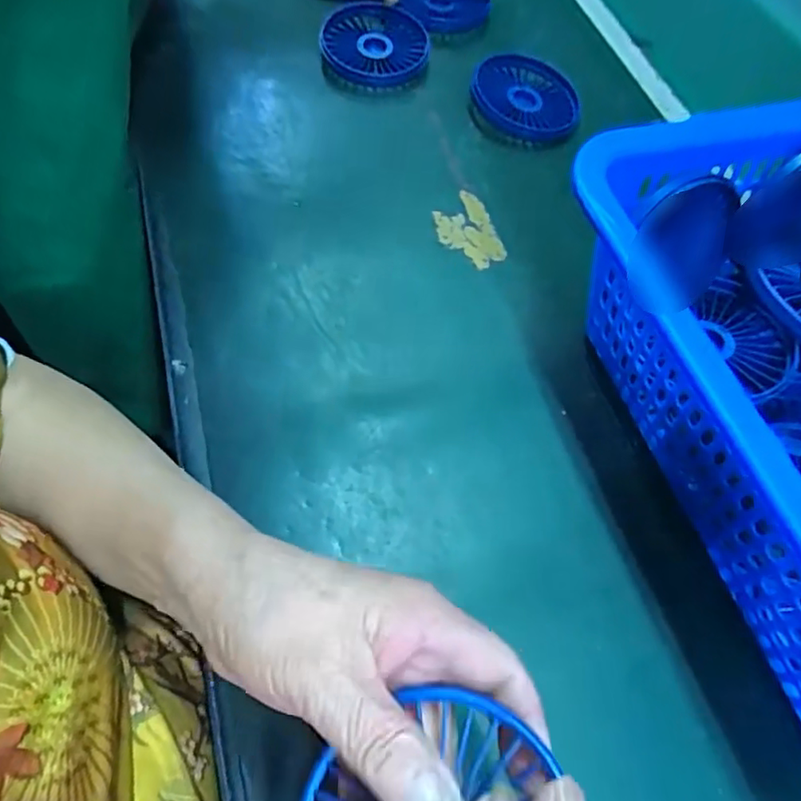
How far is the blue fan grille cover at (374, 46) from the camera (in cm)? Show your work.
Opposite edges: (318, 44), (430, 44)
True span ≈ 9.6 cm
Span in pixels = 430 − 318 = 112 px
Focal length ≈ 610 px
Distance from the camera = focal length × true span / span in pixels = 610 × 9.6 / 112 = 52.3 cm
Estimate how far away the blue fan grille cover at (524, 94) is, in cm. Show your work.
Opposite edges: (470, 101), (578, 101)
True span ≈ 9.0 cm
Span in pixels = 578 − 470 = 108 px
Distance from the camera = focal length × true span / span in pixels = 610 × 9.0 / 108 = 50.8 cm
